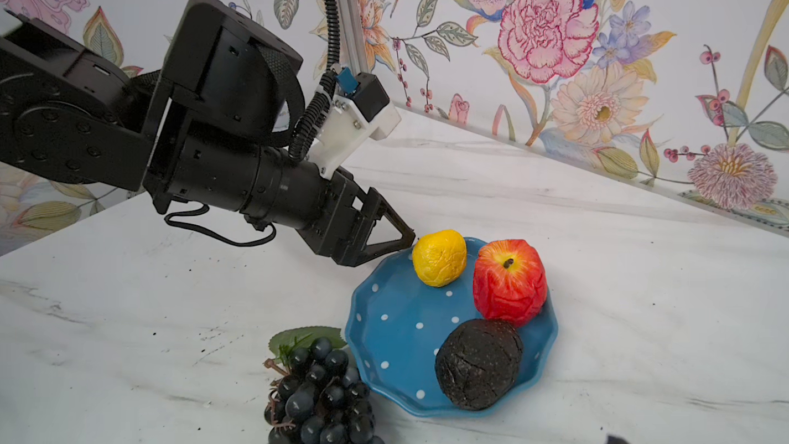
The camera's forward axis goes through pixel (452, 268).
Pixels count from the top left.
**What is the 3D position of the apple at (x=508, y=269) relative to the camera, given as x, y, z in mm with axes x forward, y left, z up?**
(317, -53, -12)

